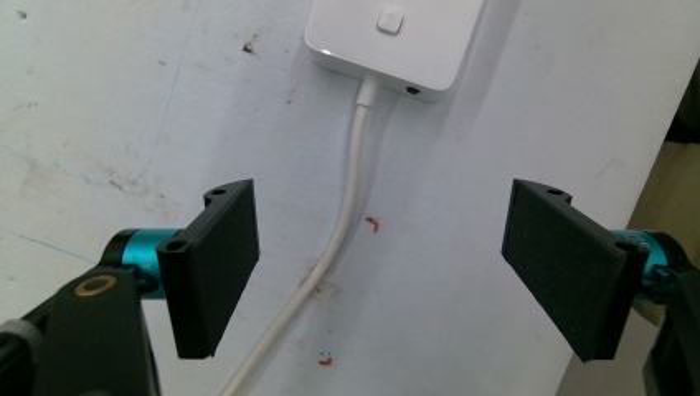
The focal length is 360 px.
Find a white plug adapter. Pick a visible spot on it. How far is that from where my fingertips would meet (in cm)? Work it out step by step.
Where the fingertips would meet: pixel (382, 204), depth ≈ 11.2 cm
White plug adapter: pixel (395, 38), depth ≈ 19.0 cm
Ahead = object depth - fingertip depth = 19.0 - 11.2 = 7.8 cm
Right of the fingertips ≈ 1.4 cm
Down from the fingertips ≈ -8.7 cm
Straight-line distance = sqrt(ahead^2 + right^2 + down^2) = sqrt(7.8^2 + 1.4^2 + (-8.7)^2) = 11.8 cm
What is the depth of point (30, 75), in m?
0.238
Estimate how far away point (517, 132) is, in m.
0.217
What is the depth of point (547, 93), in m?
0.214
